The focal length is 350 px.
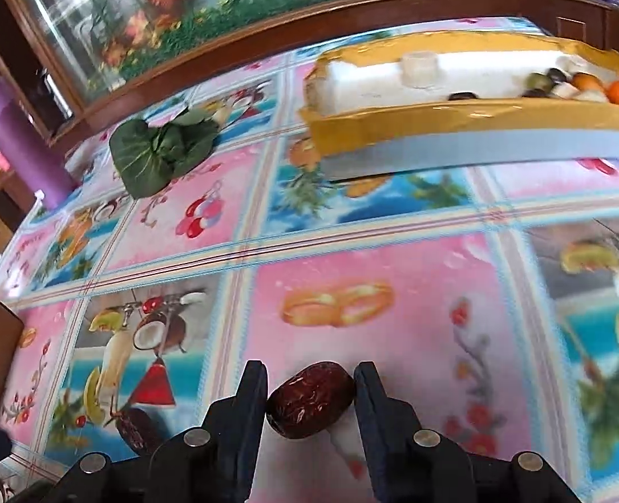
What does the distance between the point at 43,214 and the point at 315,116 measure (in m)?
0.465

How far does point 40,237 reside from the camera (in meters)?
0.368

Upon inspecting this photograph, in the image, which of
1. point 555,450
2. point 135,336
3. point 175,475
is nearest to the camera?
point 175,475

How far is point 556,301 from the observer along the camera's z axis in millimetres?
127

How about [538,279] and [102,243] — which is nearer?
[538,279]

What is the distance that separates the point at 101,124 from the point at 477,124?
146.6 centimetres

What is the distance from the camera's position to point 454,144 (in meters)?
0.185

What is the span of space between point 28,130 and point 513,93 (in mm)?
571

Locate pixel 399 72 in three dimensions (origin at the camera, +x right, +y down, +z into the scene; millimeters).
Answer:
(88, -178, 306)

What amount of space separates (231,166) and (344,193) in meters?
0.116

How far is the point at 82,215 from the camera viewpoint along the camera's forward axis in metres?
0.347

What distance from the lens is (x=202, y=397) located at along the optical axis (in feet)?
0.489

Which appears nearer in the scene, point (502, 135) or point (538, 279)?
point (538, 279)

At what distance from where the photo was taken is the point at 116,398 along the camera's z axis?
163mm

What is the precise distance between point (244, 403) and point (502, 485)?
7.2 centimetres

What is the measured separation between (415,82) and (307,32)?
88.8cm

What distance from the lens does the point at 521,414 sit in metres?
0.103

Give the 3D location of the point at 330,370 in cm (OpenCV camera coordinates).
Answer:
(0.7, 4.1, 11.5)

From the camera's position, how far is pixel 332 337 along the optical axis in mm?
151

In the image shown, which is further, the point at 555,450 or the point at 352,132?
the point at 352,132

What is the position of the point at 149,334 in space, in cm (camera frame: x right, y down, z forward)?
(-9.4, 4.7, 18.6)

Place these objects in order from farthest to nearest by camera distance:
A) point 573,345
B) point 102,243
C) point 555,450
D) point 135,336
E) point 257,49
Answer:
point 257,49, point 102,243, point 135,336, point 573,345, point 555,450

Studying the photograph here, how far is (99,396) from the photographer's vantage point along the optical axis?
0.549 ft
